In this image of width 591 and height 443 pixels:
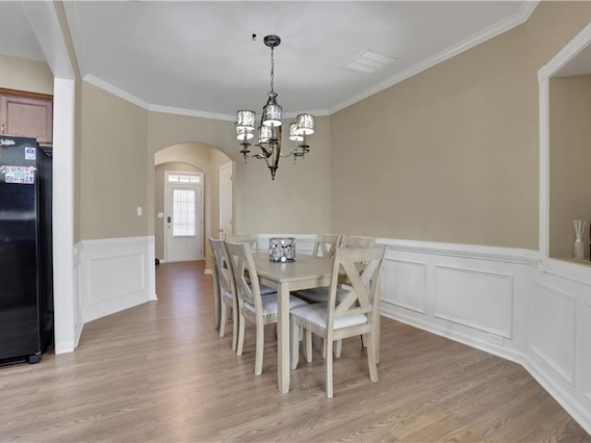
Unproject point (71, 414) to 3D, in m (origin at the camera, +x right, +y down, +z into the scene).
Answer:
(-1.32, 1.14, 1.92)

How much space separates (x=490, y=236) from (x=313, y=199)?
8.65 feet

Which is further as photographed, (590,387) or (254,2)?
(254,2)

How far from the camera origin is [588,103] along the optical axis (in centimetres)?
227

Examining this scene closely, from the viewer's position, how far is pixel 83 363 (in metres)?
2.58

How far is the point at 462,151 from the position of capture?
3.08 meters

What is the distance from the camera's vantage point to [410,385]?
7.44 feet

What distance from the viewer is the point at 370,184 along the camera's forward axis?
13.6ft

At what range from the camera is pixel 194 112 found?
4884mm

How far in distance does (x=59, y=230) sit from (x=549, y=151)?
382 centimetres

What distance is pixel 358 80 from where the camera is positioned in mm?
3835

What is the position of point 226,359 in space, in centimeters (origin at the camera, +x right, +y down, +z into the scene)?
(-56, 112, 266)

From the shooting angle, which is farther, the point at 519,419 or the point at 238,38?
the point at 238,38

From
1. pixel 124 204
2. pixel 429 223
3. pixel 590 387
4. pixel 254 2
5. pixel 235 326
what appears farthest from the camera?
pixel 124 204

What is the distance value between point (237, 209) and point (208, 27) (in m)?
2.79

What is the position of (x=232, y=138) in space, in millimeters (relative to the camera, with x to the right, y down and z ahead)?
(-992, -1302, 5151)

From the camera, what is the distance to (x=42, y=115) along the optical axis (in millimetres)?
3085

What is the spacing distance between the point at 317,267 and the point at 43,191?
2417 millimetres

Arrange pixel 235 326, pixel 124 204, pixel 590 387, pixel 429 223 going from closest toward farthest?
pixel 590 387 < pixel 235 326 < pixel 429 223 < pixel 124 204

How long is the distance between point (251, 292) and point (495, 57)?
2.83 meters

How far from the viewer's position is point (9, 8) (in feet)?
7.94

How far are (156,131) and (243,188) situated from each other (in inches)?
58.3
